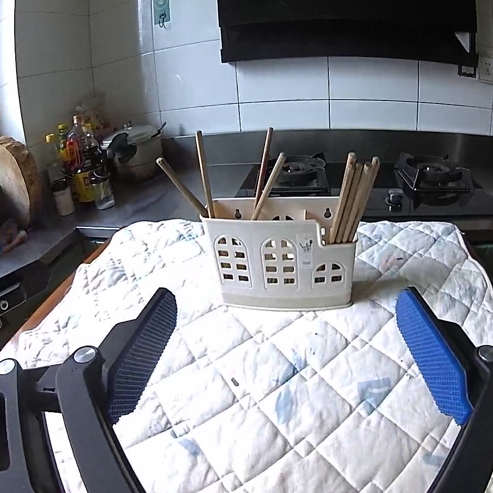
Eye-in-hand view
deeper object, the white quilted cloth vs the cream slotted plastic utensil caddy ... The cream slotted plastic utensil caddy.
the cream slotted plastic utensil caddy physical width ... 7.2 inches.
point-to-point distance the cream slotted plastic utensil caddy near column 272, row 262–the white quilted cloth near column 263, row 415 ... 7.4 inches.
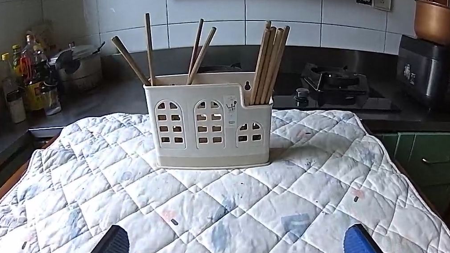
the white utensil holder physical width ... 7.4 inches.
